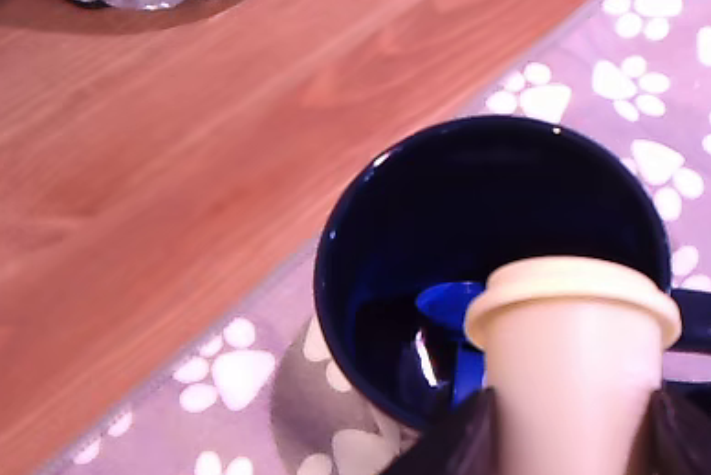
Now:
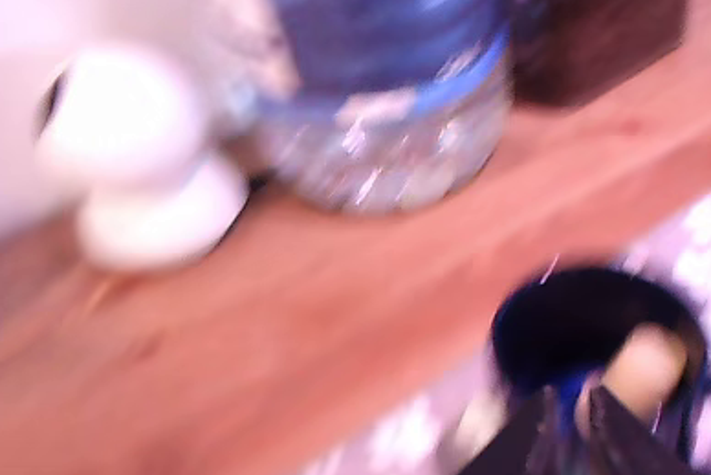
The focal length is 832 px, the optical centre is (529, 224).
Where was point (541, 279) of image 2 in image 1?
[401, 156]
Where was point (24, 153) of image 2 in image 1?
out of view
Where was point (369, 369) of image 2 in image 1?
[169, 259]
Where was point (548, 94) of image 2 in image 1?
out of view
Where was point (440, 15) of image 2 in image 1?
out of view
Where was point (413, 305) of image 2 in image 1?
[226, 155]
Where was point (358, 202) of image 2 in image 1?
out of view
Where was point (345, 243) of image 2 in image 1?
[115, 61]
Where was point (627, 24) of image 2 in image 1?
out of view
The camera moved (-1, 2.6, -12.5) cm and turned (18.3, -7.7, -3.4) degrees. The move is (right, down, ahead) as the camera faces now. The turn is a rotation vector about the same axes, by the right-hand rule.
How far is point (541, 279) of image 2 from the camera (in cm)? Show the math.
Same point in image 1: (401, 156)
Lens distortion: small
Without the rotation = (401, 156) rotated by (-18.3, 7.7, 3.4) degrees = (509, 421)
Disparity in y = 421 − 279 = 142 px
Pixels from centre = 421 − 224 = 197 px
Depth = (focal length × move down − pixels from centre × move ahead) ÷ disparity = (832 × 2.6 − 197 × (-12.5)) ÷ 142 = (2163.2 − (-2462.5)) ÷ 142 = 4625.7 ÷ 142 = 32.6 cm
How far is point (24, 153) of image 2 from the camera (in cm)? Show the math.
Same point in image 1: out of view, so can't triangulate
Estimated depth ≈ 48.0 cm
